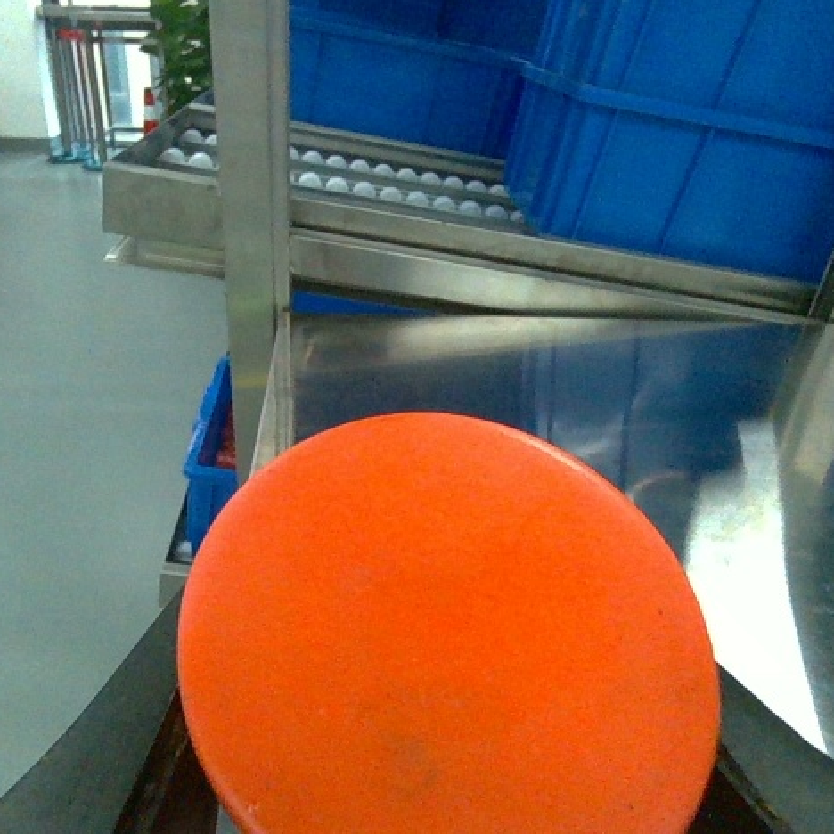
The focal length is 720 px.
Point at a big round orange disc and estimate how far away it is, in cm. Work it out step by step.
Pixel: (442, 637)
Opposite edges: (180, 623), (703, 623)
Span in the image = 703 - 180 = 523 px
Actual span ~ 4.8 cm
Depth = focal length * actual span / span in the image = 720 * 4.8 / 523 = 6.6 cm
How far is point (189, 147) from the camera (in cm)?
103.4
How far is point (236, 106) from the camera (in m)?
0.632
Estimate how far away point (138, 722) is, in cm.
6.7
